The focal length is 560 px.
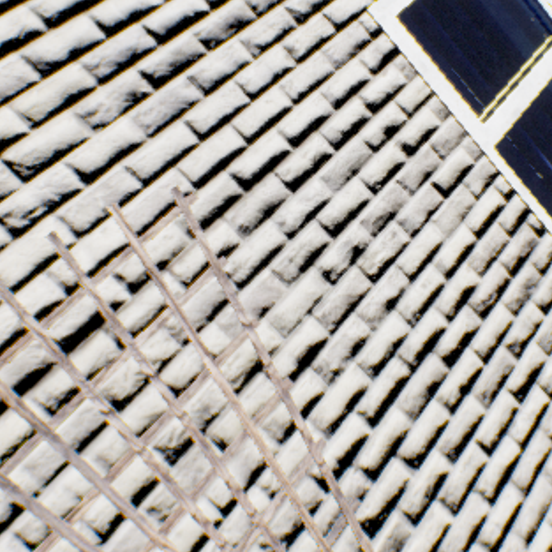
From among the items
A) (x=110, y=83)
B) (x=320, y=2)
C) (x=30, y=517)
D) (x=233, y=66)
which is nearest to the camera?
(x=30, y=517)

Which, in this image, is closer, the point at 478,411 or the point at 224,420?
the point at 224,420

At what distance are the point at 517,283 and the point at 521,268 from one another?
7cm

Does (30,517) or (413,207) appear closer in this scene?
(30,517)

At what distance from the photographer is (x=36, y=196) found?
180 cm

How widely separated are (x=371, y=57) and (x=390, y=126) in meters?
0.31

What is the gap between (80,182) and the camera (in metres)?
1.84

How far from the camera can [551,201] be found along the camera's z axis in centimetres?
302

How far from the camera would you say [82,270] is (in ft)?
5.91

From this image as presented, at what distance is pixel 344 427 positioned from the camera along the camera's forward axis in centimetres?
208

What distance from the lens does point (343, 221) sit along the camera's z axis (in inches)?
84.1

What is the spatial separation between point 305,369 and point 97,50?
1302 millimetres

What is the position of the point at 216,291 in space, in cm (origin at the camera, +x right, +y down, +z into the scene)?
(-19, 4, 196)

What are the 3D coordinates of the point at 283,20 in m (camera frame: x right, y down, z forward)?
(0.03, -1.02, 2.12)

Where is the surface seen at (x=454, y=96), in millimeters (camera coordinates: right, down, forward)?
(797, -804, 2361)

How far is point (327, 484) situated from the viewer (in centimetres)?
204

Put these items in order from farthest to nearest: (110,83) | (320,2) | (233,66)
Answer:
(320,2), (233,66), (110,83)

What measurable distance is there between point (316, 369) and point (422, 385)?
1.46 feet

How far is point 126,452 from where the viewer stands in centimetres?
184

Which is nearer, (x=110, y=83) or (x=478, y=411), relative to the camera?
(x=110, y=83)

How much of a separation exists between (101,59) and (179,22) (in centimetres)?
31

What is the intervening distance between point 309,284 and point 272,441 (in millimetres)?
532

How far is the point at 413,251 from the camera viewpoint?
2230 millimetres
